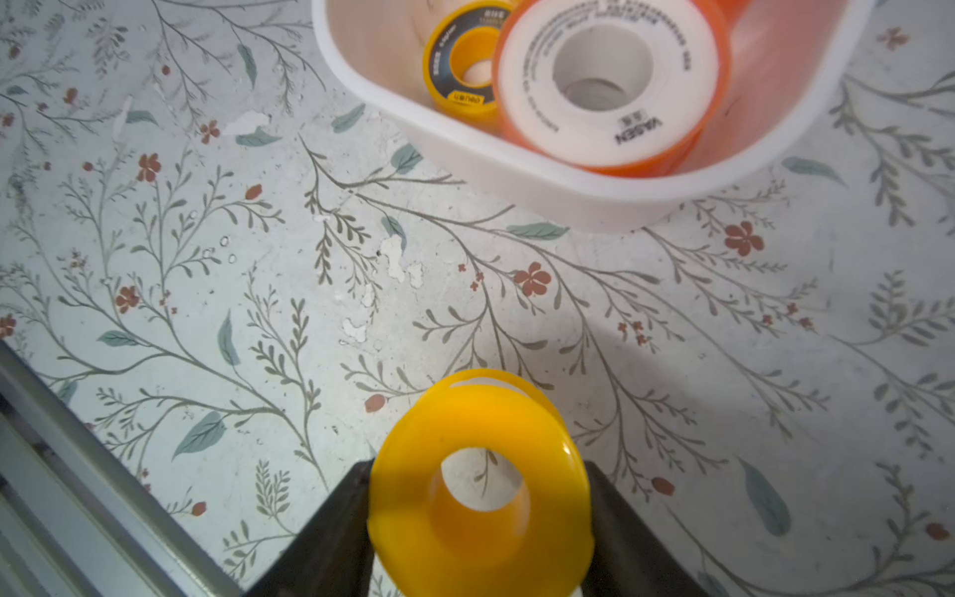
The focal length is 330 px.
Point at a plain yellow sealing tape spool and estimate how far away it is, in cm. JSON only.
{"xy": [519, 550], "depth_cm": 8.4}
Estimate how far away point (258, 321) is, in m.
0.179
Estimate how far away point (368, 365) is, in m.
0.164
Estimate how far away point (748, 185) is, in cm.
14.4
